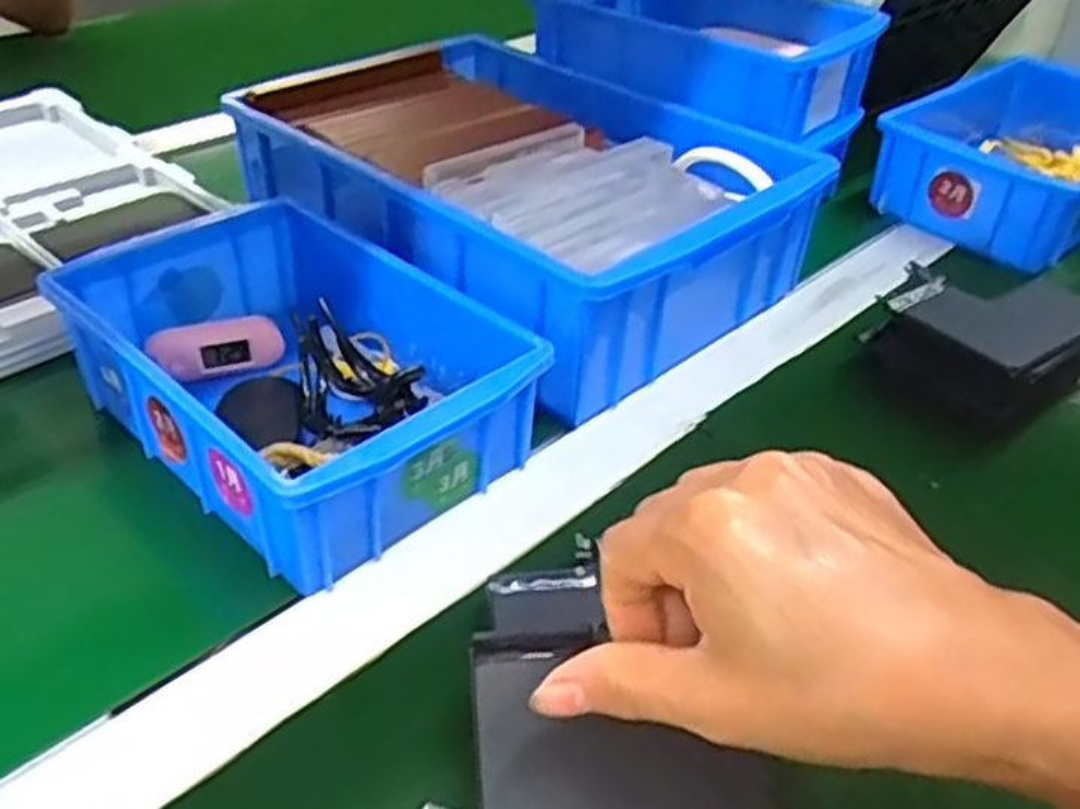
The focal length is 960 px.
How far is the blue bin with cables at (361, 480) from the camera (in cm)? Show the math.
Endpoints: (144, 234), (437, 517)
True size ≈ 17.7 cm
Apparent size = √((437 - 144)² + (517 - 234)²) = 407 px
Distance = focal length × true size / apparent size = 960 × 17.7 / 407 = 41.7 cm
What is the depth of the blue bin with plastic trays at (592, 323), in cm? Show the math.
Endpoints: (225, 95), (793, 288)
True size ≈ 33.8 cm
Apparent size = √((793 - 225)² + (288 - 95)²) = 600 px
Distance = focal length × true size / apparent size = 960 × 33.8 / 600 = 54.1 cm
